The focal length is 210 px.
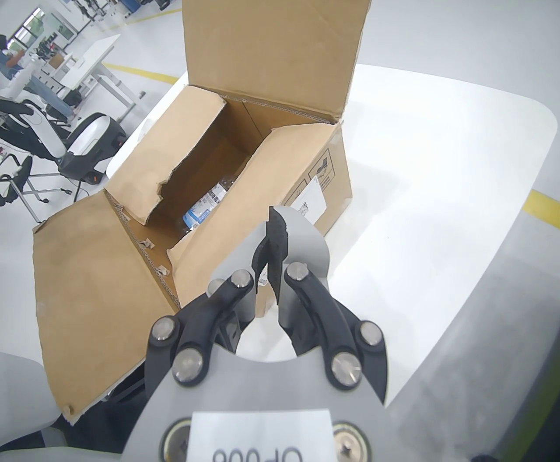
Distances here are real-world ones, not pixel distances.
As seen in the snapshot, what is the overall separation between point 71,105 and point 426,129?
4.959 metres

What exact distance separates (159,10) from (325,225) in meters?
5.315

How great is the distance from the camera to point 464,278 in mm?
235

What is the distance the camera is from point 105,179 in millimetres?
1932

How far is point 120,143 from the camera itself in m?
1.919

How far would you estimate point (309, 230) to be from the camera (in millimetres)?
101

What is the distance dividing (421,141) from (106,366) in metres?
0.474

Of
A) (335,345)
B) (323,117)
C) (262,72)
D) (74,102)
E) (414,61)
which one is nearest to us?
(335,345)

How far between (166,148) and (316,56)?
0.798 feet

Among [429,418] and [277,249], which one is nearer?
[277,249]

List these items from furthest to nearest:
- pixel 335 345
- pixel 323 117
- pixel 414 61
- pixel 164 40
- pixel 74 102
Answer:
1. pixel 74 102
2. pixel 164 40
3. pixel 414 61
4. pixel 323 117
5. pixel 335 345

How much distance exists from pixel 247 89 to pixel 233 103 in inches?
1.46

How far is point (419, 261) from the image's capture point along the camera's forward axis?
0.263 meters

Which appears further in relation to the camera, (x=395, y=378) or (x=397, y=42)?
(x=397, y=42)

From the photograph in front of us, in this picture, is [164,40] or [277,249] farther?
[164,40]

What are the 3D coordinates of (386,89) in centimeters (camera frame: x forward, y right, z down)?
(37.0, 21.7, -25.3)

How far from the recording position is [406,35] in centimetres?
116.0

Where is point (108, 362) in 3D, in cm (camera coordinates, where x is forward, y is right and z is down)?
(17.6, -14.0, 11.9)

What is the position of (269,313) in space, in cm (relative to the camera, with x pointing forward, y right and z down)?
(32.4, -0.1, 13.7)

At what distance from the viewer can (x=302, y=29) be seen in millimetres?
199

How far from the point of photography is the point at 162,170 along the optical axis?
0.312 metres

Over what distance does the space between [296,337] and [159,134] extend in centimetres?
36.4

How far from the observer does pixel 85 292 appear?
0.216 metres
